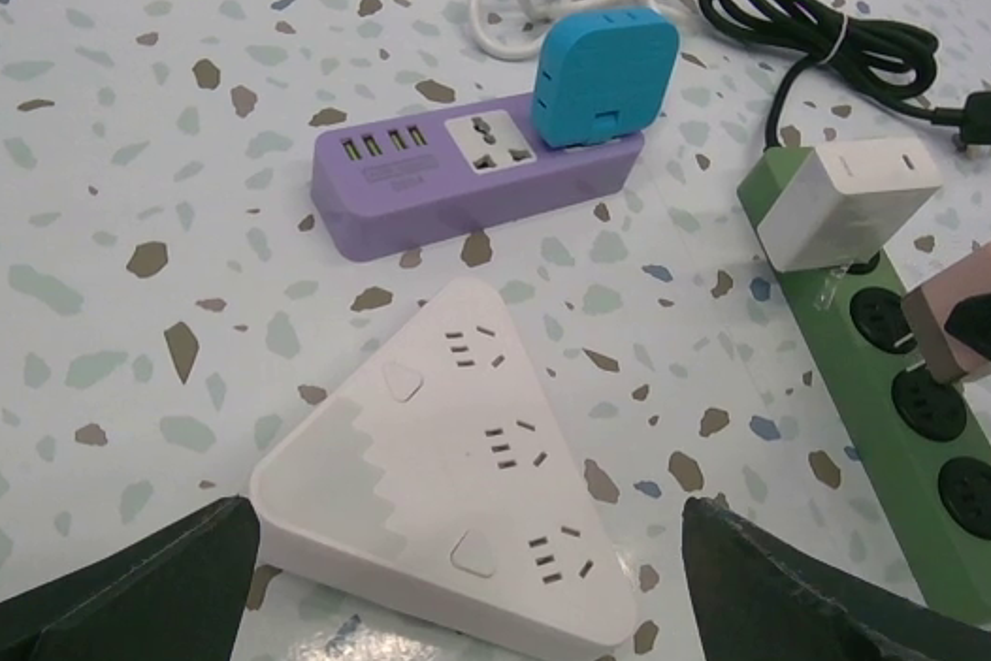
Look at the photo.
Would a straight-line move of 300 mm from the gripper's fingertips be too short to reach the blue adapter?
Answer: No
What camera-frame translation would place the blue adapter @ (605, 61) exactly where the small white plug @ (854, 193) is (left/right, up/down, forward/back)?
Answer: 100 mm to the right / 60 mm down / 13 mm back
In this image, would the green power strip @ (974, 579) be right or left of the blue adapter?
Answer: Right
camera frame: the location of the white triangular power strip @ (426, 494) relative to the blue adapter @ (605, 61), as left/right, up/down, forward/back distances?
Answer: 68 mm to the left / 174 mm down / 74 mm back
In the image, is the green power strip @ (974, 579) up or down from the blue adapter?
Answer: Down
